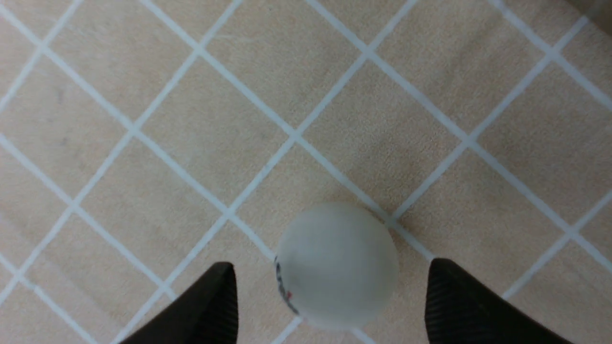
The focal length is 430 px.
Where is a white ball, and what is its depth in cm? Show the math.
Location: (336, 257)
Opposite edges: (276, 272), (397, 259)
Size in pixels = √((397 - 276)² + (272 - 259)²) = 122 px
Physical size ≈ 3.7 cm
Distance from the camera = focal length · physical size / size in pixels = 430 · 3.7 / 122 = 13.0 cm
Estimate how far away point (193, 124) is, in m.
0.163
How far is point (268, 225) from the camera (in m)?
0.164
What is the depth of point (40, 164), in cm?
17.1
